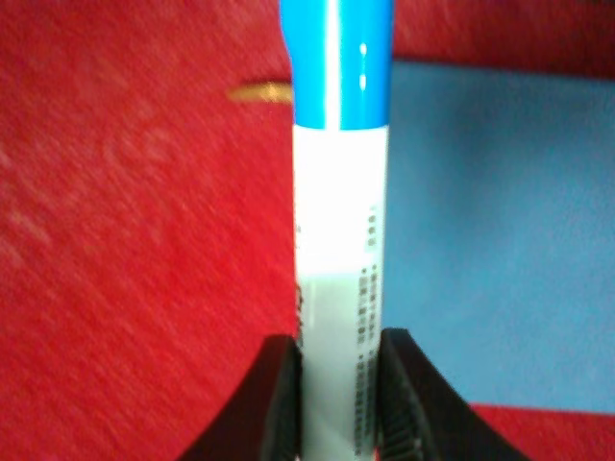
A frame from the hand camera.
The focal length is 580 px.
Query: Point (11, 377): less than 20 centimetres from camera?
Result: No
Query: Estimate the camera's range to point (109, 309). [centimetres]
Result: 27.9 centimetres
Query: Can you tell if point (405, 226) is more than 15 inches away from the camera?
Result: No
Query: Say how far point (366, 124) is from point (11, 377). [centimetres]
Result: 27.2 centimetres
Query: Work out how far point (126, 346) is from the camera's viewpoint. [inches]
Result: 11.2 inches
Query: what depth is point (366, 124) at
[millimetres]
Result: 84 millimetres
